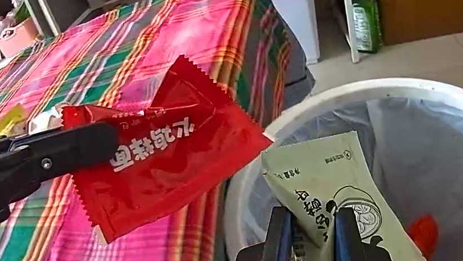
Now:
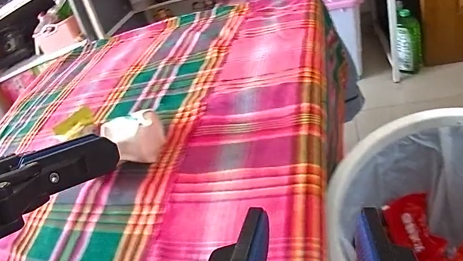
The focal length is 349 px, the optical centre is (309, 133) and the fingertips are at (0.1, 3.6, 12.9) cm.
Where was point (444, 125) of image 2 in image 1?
[373, 98]
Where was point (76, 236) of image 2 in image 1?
[1, 231]
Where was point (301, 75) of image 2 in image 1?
[216, 55]
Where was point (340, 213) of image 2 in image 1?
[249, 197]
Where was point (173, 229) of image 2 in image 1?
[75, 219]
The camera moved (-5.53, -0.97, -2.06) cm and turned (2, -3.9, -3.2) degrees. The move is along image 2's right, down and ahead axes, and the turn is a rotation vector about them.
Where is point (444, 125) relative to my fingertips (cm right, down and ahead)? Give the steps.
Same point in image 1: (373, 98)
Lens distortion: too large to triangulate
Depth by eye ≈ 33.2 cm
Right of the camera ≈ 13.7 cm
Down from the camera ≈ -0.7 cm
Offset = (right, down, depth) − fingertips = (13.7, -0.7, 33.2) − (0.1, 3.6, 12.9) = (13.6, -4.3, 20.3) cm
Is that point where the fingertips would close? no
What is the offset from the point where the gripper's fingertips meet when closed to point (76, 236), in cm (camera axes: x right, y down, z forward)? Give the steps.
Same point in image 1: (1, 231)
Lens distortion: too large to triangulate
Depth by eye ≈ 23.1 cm
Right of the camera ≈ -19.2 cm
Down from the camera ≈ 8.5 cm
Offset = (right, down, depth) − fingertips = (-19.2, 8.5, 23.1) − (0.1, 3.6, 12.9) = (-19.3, 4.9, 10.2) cm
Is that point where the fingertips would close? no
